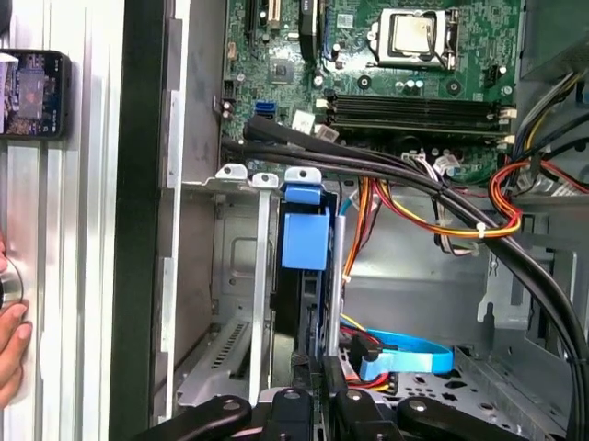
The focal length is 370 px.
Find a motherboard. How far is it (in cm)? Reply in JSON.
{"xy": [401, 75], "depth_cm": 30.4}
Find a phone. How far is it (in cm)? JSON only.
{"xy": [35, 77], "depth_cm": 32.2}
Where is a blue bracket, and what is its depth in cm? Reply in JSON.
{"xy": [418, 356], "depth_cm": 15.1}
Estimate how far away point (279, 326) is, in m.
0.179
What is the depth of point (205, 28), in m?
0.265
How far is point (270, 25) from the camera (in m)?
0.303
